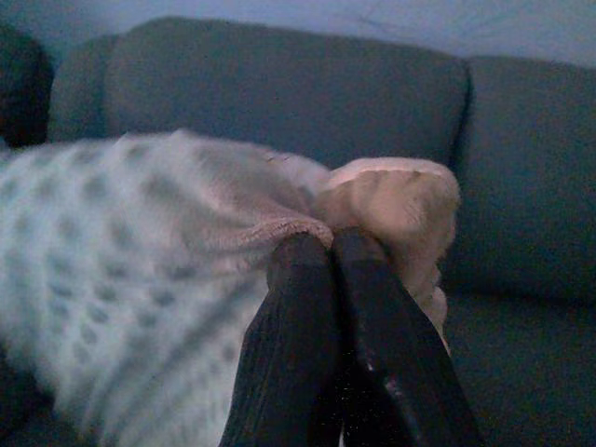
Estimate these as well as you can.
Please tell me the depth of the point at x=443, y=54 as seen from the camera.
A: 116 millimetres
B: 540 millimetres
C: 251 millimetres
B

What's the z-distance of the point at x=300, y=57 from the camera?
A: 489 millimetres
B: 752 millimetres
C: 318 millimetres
A

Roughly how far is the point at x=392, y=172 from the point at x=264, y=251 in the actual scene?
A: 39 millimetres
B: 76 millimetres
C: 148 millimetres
A

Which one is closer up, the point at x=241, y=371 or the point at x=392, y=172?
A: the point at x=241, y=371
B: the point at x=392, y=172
A

